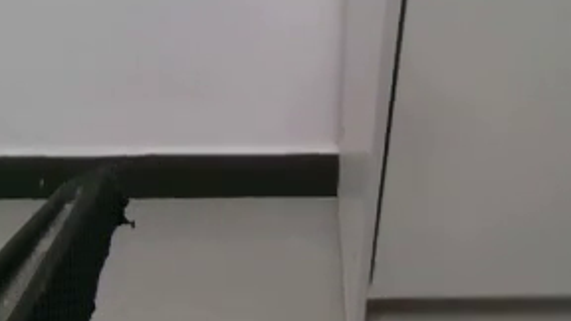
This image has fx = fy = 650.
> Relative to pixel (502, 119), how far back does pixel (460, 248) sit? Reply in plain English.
Pixel (460, 248) is farther by 4.0 in.
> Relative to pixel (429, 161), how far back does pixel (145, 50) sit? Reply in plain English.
Pixel (145, 50) is farther by 10.8 in.
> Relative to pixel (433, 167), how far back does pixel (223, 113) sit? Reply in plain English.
Pixel (223, 113) is farther by 13.1 in.
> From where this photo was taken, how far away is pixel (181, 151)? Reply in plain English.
Around 34.8 in.
